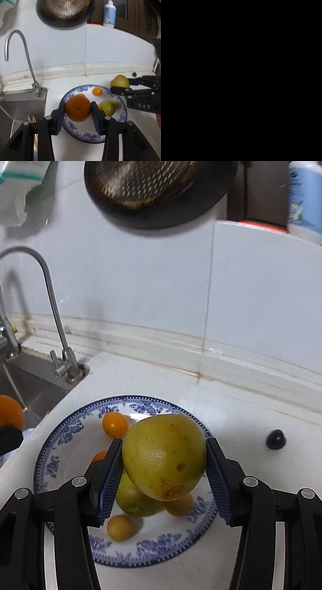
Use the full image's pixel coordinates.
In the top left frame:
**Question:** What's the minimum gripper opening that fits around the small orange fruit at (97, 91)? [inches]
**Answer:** It measures about 1.4in.

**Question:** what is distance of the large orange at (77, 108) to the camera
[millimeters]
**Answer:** Roughly 99mm.

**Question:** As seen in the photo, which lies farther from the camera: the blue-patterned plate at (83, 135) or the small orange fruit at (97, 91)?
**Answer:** Farther: the small orange fruit

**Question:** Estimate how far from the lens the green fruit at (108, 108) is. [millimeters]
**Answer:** It's roughly 190mm from the lens.

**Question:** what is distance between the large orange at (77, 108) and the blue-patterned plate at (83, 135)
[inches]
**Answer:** Estimated: 4.5in.

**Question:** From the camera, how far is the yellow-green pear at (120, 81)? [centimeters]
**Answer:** It's roughly 15.3cm from the lens.

